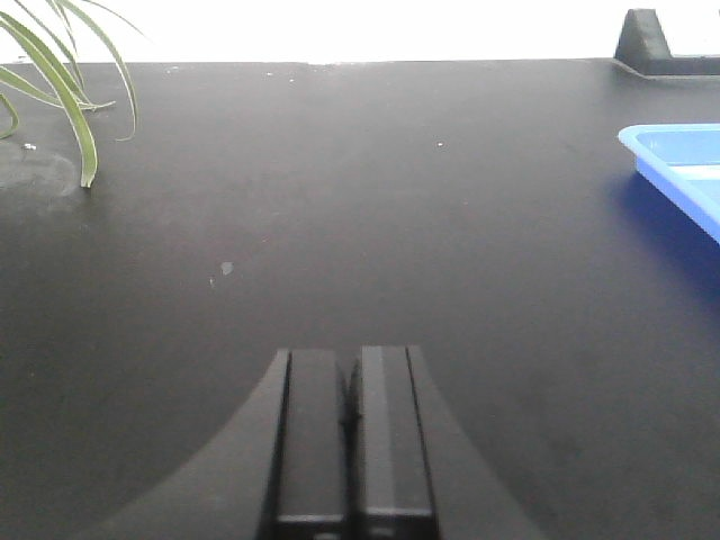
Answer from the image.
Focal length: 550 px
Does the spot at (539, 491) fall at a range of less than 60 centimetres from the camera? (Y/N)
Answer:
Y
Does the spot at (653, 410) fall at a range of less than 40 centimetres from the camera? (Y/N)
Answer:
Y
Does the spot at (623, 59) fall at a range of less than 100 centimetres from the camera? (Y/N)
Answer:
Y
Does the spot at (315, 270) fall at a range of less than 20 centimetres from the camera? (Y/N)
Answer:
N
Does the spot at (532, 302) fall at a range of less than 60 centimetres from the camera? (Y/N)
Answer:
Y
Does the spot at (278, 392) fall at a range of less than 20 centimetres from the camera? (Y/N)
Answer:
Y
